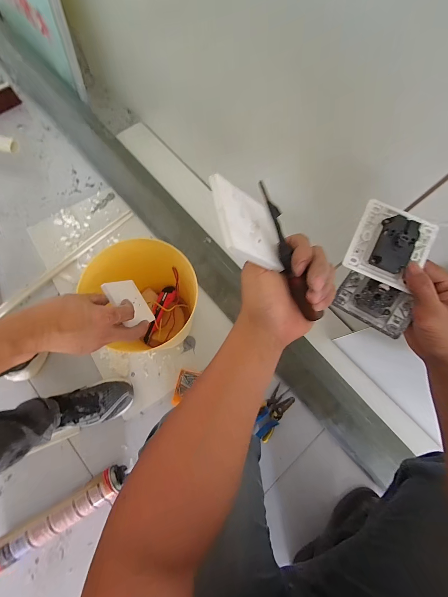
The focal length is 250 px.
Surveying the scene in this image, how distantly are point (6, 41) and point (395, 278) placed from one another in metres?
1.37

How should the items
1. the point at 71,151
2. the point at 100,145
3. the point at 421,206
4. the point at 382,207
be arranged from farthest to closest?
the point at 71,151 → the point at 100,145 → the point at 421,206 → the point at 382,207

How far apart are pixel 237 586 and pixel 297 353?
1.450 feet

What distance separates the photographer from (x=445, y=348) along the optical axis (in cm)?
28.6

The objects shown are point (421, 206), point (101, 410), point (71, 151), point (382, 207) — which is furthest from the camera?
point (71, 151)

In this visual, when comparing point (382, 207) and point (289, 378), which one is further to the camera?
point (289, 378)

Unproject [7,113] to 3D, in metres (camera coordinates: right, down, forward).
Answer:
(-0.743, -0.637, 0.847)

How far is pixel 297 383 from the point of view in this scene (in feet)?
2.16

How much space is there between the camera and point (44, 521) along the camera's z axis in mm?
532

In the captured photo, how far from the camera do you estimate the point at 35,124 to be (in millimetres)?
853

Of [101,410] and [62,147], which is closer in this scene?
[101,410]

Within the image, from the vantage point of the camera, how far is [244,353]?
26.5 cm

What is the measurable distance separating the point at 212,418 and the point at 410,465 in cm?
37.3

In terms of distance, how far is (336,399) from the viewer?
620mm

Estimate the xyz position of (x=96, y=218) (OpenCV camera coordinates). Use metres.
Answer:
(-0.405, -0.253, 0.789)

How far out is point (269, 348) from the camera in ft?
0.89

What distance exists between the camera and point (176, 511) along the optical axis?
0.672ft

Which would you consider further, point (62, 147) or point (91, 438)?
point (62, 147)

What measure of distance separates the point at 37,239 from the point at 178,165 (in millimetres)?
495

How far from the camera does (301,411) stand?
2.184 feet

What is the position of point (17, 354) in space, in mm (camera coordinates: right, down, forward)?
(-220, 60, 262)

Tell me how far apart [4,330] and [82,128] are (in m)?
0.82

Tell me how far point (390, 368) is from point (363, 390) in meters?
0.10
